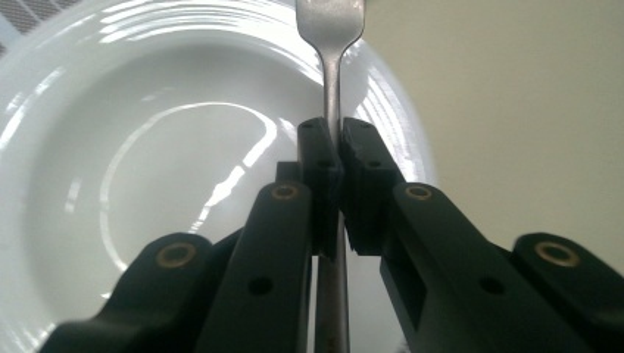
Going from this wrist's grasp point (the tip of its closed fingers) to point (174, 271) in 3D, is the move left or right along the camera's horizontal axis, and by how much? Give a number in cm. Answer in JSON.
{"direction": "left", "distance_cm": 3.0}

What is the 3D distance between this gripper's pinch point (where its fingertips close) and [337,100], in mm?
30

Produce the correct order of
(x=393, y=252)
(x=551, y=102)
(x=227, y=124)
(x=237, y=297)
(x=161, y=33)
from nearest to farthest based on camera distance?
(x=237, y=297) → (x=393, y=252) → (x=161, y=33) → (x=227, y=124) → (x=551, y=102)

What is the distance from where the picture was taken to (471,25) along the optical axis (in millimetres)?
198

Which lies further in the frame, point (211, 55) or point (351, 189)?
point (211, 55)

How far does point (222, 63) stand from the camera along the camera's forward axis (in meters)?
0.163

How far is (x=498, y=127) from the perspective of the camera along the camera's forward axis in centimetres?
19.0

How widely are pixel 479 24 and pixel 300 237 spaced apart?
20.2 cm

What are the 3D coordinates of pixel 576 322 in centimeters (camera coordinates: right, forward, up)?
(4.3, 5.1, -2.4)

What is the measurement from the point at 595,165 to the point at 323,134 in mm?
189

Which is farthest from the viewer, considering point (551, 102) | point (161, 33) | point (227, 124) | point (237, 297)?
point (551, 102)

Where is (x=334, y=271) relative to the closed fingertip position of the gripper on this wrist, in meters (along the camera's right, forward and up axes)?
(0.002, -0.007, -0.035)

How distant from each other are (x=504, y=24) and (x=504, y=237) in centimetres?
13.3

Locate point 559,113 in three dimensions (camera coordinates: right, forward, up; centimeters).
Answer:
(15.2, 19.5, 3.9)

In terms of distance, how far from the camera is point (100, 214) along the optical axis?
16.0 centimetres

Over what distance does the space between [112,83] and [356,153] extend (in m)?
0.130

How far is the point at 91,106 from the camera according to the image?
0.502 ft

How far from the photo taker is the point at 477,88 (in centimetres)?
19.2

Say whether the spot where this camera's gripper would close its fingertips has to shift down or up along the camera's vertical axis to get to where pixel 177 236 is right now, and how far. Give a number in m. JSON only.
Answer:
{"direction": "down", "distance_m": 0.017}

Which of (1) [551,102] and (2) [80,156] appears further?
(1) [551,102]

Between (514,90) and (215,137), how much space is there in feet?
0.591

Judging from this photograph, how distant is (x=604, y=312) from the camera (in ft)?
0.165

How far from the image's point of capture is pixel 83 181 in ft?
0.520

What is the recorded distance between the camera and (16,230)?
0.139 meters

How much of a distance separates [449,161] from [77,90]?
19.5 cm

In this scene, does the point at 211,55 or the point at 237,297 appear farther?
the point at 211,55

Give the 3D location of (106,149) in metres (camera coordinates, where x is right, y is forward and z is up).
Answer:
(-0.105, 0.162, 0.014)
